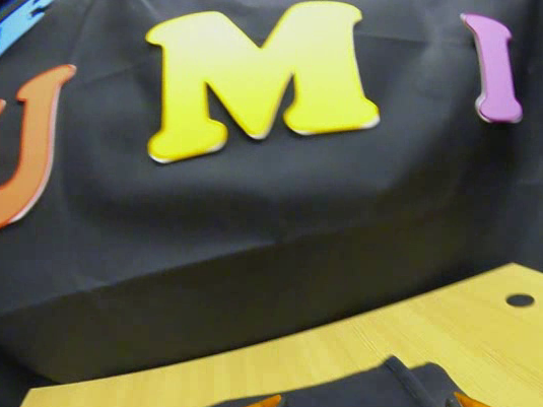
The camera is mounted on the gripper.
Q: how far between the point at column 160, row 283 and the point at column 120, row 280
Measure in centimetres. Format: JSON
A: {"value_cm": 6.5}
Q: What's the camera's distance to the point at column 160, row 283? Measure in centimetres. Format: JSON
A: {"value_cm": 43.9}
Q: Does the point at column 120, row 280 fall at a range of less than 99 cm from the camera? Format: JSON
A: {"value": true}
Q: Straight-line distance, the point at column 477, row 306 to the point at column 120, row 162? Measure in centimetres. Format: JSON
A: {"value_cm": 60.5}
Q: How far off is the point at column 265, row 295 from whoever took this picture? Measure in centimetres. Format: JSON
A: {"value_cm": 47.0}
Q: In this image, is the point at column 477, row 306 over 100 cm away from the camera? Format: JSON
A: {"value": false}
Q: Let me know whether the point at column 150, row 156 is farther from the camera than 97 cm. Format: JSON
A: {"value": false}
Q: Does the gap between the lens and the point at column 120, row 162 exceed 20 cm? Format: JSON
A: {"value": true}
